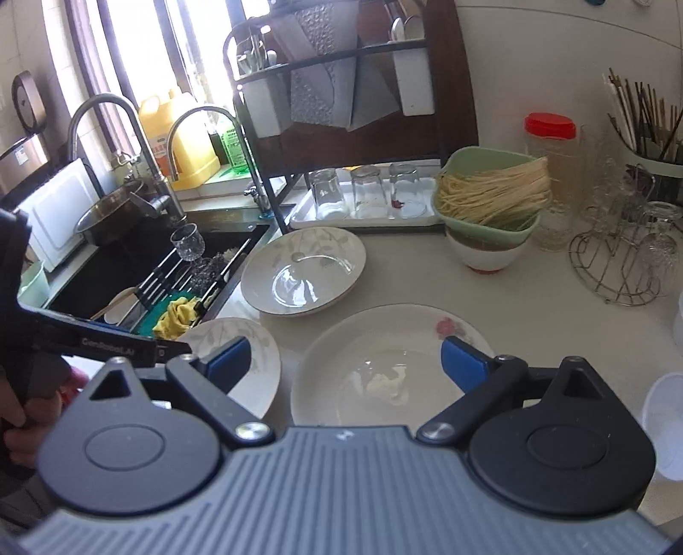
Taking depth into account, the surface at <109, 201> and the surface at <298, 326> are 94.8 centimeters apart.
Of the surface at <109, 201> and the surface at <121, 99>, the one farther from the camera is the surface at <109, 201>.
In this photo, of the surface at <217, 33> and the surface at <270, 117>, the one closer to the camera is the surface at <270, 117>.
